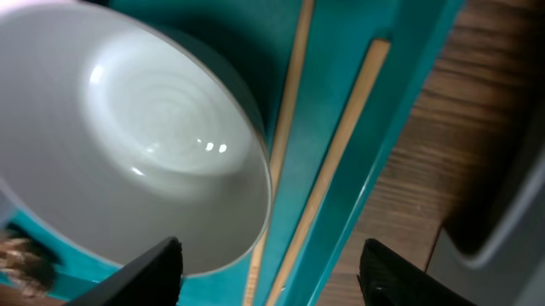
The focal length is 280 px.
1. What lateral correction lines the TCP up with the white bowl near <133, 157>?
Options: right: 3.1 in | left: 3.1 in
left: 3.1 in
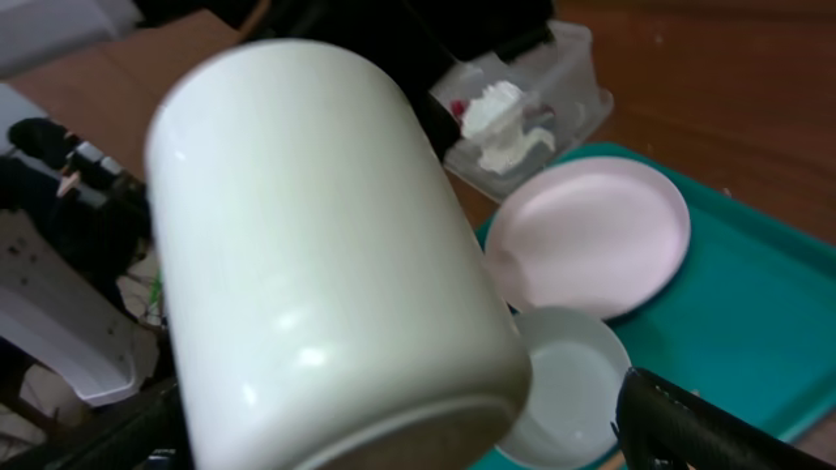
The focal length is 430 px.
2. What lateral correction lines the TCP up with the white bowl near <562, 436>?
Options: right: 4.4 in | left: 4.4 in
right: 4.4 in
